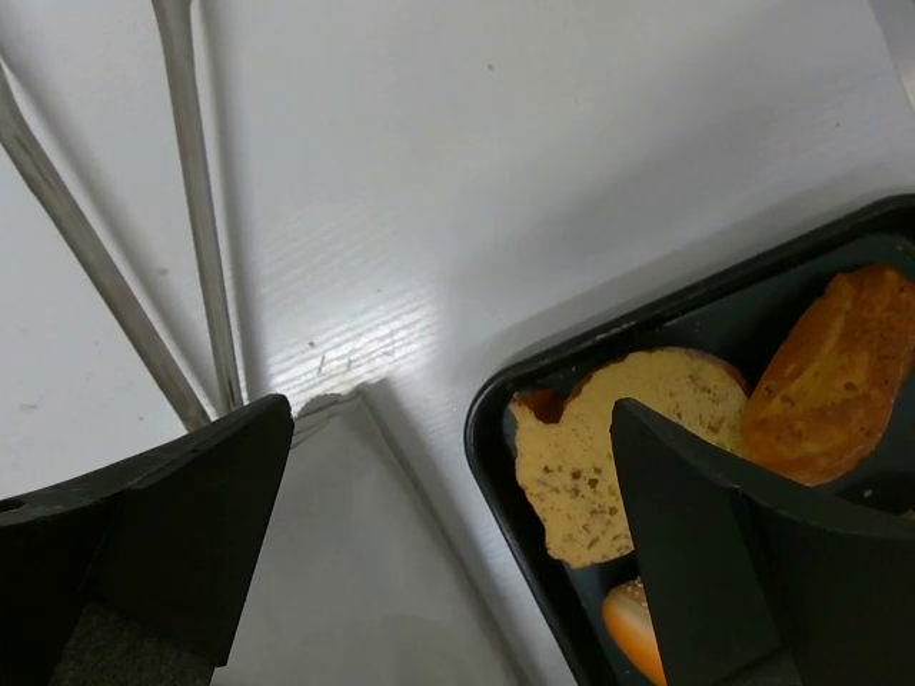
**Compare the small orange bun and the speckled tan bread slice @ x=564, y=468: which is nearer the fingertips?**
speckled tan bread slice

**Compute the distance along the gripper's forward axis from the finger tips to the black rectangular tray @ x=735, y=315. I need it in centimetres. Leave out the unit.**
9.4

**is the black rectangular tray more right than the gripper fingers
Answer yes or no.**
yes

